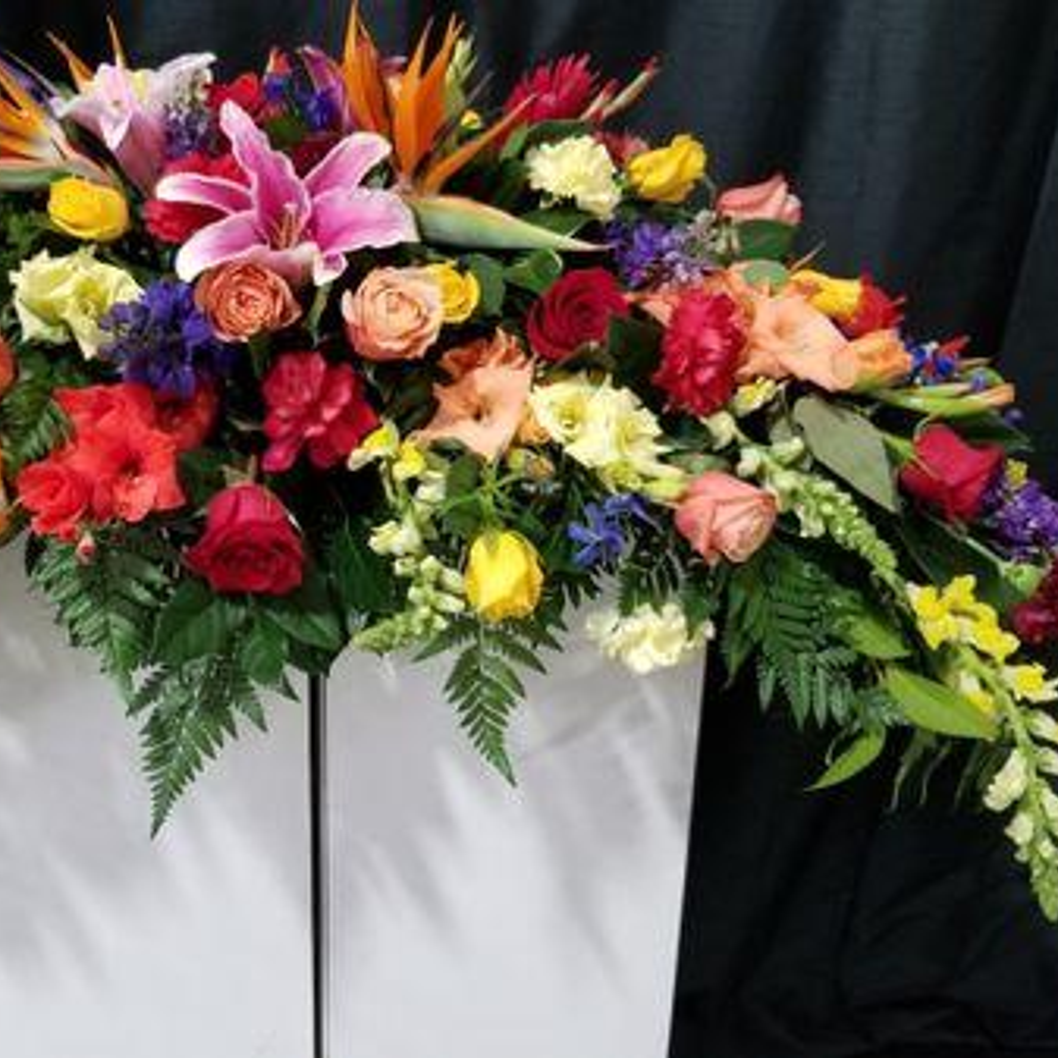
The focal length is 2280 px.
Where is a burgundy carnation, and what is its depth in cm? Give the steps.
Position in the image: (701, 353)
Endpoints: (692, 412), (707, 293)
Apparent span = √((707 − 692)² + (412 − 293)²) = 120 px
True span ≈ 7.4 cm
Distance from the camera = focal length × true span / apparent span = 2280 × 7.4 / 120 = 140.6 cm
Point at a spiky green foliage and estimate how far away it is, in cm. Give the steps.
Position in the image: (189, 723)
Endpoints: (152, 830), (227, 651)
Apparent span = √((227 − 152)² + (830 − 651)²) = 194 px
True span ≈ 12.0 cm
Distance from the camera = focal length × true span / apparent span = 2280 × 12.0 / 194 = 141.0 cm
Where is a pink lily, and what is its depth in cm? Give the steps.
Position in the image: (290, 208)
Endpoints: (161, 199), (409, 208)
Apparent span = √((409 − 161)² + (208 − 199)²) = 248 px
True span ≈ 15.4 cm
Distance from the camera = focal length × true span / apparent span = 2280 × 15.4 / 248 = 141.6 cm
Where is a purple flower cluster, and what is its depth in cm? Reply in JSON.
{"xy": [1053, 529], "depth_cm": 146.2}
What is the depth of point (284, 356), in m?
1.409
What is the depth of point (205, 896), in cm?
160.7
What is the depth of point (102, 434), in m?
1.354
